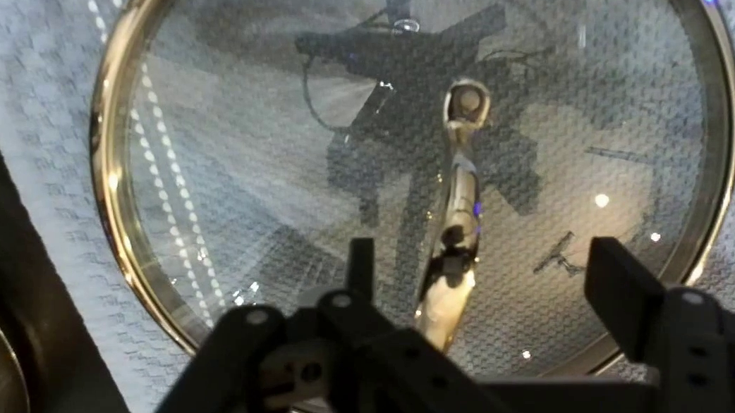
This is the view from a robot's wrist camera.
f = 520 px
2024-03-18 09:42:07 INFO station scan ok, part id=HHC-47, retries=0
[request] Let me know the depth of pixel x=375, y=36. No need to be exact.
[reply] Estimated at 18 centimetres.
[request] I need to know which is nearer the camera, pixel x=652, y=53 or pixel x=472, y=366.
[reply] Pixel x=652, y=53, I think.
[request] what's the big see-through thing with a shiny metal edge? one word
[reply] lid
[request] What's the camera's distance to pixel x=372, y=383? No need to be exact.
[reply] Its depth is about 10 centimetres.
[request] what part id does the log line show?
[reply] HHC-47
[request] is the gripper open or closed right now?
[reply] it's open
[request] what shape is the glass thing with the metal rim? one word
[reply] round
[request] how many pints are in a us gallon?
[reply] 8 pints
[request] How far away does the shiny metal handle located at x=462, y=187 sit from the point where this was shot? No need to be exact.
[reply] About 15 centimetres.
